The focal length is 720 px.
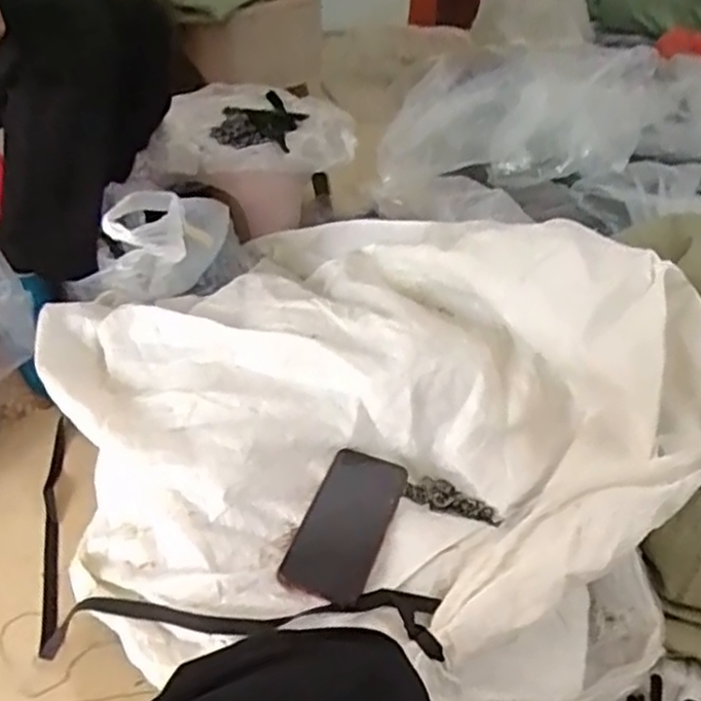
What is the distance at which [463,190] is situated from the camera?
3.911 feet

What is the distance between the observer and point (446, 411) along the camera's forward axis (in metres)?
0.770

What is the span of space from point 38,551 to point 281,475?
0.331 m

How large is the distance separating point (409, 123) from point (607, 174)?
0.350 m

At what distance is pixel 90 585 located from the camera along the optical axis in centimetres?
67.7

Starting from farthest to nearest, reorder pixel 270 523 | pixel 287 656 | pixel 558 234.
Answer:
pixel 558 234
pixel 270 523
pixel 287 656

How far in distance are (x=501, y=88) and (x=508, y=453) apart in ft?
2.622

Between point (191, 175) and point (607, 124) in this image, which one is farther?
point (607, 124)

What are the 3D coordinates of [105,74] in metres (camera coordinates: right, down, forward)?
(-0.288, -0.324, 0.850)

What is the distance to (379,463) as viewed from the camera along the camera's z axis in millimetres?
745

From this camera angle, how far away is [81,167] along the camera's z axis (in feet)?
3.489

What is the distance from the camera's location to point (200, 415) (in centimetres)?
74.8

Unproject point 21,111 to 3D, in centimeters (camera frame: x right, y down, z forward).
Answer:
(-40.2, -29.2, 88.3)

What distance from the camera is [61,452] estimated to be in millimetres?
927

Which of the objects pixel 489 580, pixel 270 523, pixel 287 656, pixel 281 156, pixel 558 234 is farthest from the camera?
pixel 281 156

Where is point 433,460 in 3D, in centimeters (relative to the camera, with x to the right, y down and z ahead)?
(8.9, 11.8, 77.5)

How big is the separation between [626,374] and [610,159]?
0.653 meters

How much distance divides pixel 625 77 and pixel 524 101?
174 millimetres

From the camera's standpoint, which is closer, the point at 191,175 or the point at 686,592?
the point at 686,592

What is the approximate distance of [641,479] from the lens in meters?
0.621

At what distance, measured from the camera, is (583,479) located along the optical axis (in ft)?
2.063

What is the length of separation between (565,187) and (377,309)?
1.913 feet
